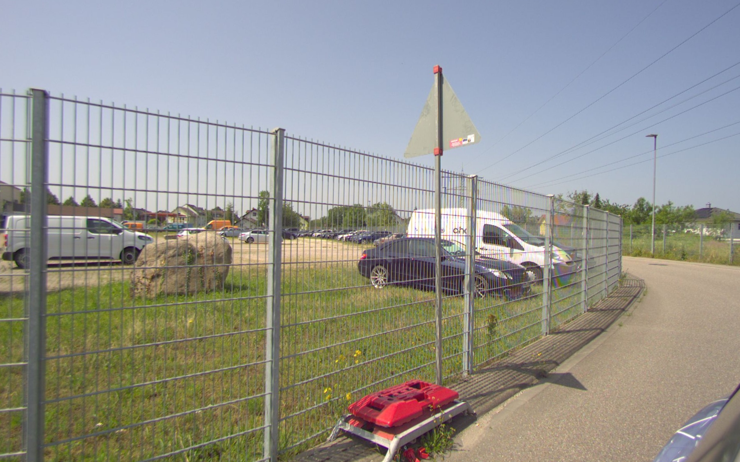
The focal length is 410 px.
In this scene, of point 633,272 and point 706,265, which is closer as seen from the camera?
point 633,272

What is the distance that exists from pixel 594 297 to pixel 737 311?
99.5 inches

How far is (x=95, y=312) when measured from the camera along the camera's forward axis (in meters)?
7.10

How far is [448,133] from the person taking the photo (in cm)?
376

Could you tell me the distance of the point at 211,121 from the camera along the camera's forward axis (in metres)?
2.32

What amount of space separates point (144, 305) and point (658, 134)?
98.4 ft

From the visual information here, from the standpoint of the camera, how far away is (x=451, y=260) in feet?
13.1

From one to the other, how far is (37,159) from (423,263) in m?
8.63

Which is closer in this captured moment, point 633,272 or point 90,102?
point 90,102

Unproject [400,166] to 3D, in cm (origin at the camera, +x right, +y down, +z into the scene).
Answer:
(26, -53, 345)

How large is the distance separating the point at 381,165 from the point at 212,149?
136 cm

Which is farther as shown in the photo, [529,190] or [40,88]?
[529,190]

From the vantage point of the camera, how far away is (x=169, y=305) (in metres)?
7.65

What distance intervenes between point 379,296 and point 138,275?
5142 millimetres

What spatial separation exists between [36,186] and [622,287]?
1327 centimetres

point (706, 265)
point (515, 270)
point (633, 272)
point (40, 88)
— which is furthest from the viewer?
point (706, 265)

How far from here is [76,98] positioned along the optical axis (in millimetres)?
1925

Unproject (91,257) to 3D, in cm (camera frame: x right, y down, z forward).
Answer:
(-1069, 98, 1542)

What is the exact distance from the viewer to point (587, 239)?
26.8 feet

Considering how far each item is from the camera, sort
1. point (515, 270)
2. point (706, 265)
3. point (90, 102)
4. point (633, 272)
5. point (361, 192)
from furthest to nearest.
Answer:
point (706, 265) → point (633, 272) → point (515, 270) → point (361, 192) → point (90, 102)

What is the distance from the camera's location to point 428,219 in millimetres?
3760

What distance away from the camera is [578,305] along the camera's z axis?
27.6 ft

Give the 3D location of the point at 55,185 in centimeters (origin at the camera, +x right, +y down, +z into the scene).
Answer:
(-151, -21, 193)
